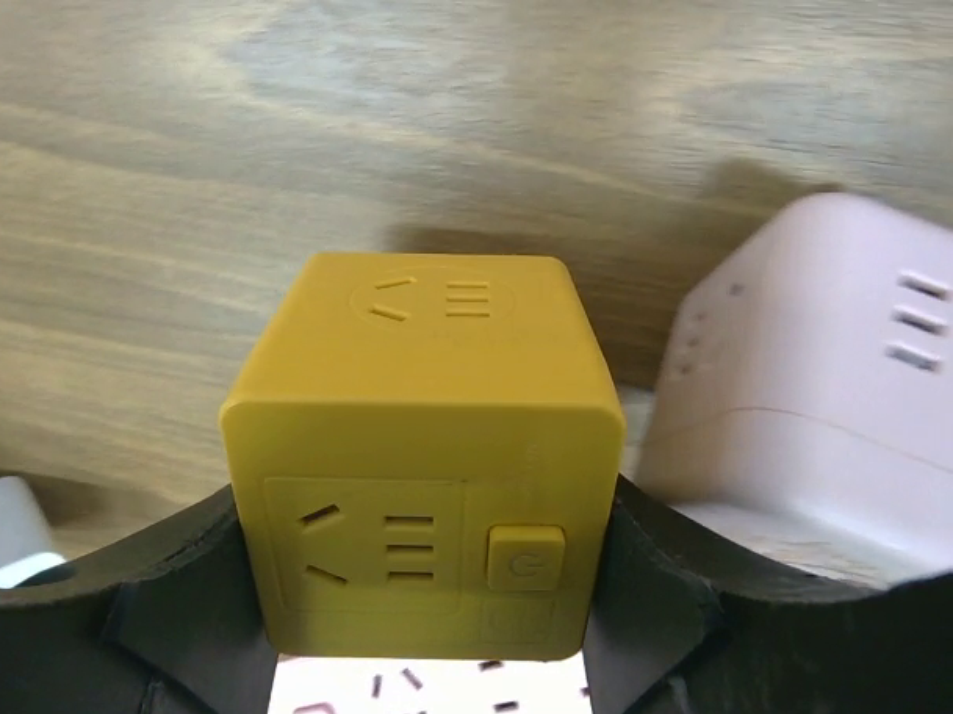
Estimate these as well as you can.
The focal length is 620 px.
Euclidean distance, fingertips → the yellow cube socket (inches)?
2.5 inches
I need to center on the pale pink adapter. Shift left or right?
right
